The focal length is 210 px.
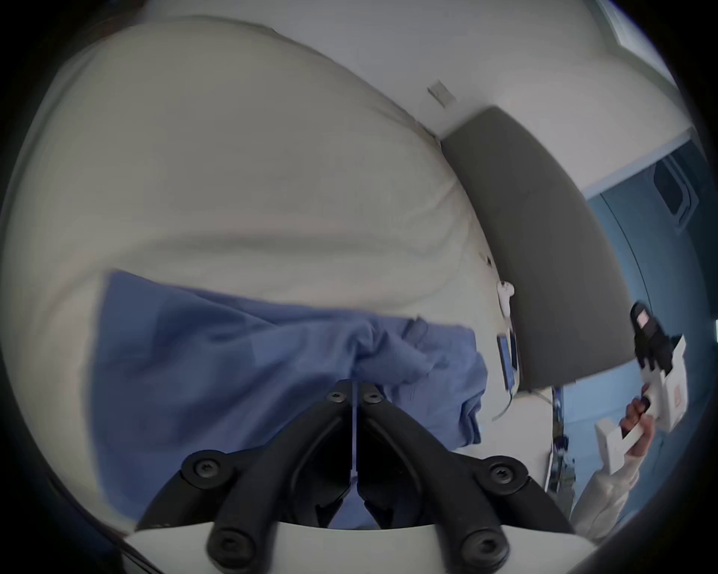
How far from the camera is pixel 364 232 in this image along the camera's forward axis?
272mm

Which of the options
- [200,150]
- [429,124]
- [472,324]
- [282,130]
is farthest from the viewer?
[429,124]

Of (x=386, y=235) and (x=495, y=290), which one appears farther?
(x=495, y=290)

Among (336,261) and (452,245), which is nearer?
(336,261)

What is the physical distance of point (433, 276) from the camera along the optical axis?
1.166 ft

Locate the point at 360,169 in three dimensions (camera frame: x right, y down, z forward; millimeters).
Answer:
(2, -205, 332)

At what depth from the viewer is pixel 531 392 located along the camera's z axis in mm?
545

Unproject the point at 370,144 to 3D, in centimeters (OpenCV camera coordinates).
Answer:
(2.5, -32.4, 40.8)

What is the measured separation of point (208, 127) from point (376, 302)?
30.6 centimetres

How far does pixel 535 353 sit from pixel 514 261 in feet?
1.21

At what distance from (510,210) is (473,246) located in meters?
0.38

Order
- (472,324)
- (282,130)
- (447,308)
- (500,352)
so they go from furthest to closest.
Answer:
(500,352), (472,324), (447,308), (282,130)

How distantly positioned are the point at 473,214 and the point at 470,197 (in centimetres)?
15.1

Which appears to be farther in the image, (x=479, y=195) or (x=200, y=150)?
(x=479, y=195)

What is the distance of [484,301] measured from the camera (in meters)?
0.51

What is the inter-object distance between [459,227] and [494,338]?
33.4 centimetres

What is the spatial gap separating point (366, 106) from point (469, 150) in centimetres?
74.8

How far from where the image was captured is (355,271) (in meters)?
0.24

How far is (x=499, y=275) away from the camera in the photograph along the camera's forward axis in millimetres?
752

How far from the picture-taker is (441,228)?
470mm

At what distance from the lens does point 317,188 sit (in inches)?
9.69

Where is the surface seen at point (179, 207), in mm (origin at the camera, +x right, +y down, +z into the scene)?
(-154, -70, 131)

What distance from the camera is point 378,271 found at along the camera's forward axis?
267 mm
